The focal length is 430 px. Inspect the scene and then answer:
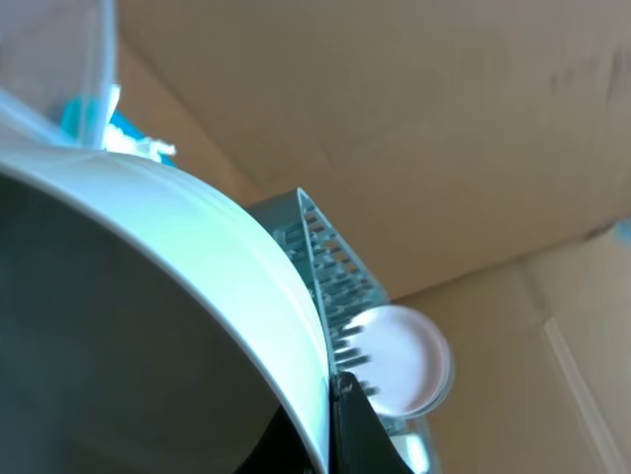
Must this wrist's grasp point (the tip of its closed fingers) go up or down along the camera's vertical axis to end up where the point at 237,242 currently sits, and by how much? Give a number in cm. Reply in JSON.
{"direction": "up", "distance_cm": 3.3}

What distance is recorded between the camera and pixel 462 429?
3.550ft

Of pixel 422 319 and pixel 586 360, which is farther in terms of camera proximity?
pixel 586 360

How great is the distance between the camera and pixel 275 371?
0.212 ft

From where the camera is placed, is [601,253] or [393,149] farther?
[601,253]

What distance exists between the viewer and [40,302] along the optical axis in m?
0.118

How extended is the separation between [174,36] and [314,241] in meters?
0.382

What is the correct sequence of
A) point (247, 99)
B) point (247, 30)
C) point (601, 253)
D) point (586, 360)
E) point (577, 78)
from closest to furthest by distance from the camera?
1. point (247, 30)
2. point (247, 99)
3. point (577, 78)
4. point (586, 360)
5. point (601, 253)

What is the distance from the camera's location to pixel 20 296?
11.7 centimetres

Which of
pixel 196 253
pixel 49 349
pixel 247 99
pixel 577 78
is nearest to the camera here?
pixel 196 253

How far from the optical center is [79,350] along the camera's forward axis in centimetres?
12.4

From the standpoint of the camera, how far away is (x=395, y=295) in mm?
1233

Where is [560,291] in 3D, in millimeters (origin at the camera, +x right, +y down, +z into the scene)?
(666, 148, 1137)

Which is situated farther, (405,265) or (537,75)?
(405,265)

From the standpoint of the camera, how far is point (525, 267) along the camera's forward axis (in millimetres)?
1197

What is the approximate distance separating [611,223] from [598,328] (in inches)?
11.02

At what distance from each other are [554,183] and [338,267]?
0.517 m

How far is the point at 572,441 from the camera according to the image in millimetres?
980

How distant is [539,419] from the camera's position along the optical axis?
3.369 feet

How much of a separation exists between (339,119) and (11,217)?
24.79 inches

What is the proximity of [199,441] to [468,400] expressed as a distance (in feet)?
3.736

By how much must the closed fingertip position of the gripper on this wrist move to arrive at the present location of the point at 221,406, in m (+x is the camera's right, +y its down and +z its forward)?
(-0.028, 0.014, 0.025)

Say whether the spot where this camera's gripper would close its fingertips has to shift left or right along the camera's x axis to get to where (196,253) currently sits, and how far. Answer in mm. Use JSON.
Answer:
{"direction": "left", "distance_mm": 20}

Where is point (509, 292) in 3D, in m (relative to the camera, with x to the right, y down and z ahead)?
(0.548, 0.158, 1.190)

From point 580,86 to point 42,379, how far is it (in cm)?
84.2

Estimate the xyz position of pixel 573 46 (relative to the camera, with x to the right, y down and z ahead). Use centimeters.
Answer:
(39.9, -29.3, 64.4)

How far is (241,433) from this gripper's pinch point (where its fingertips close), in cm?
4.0
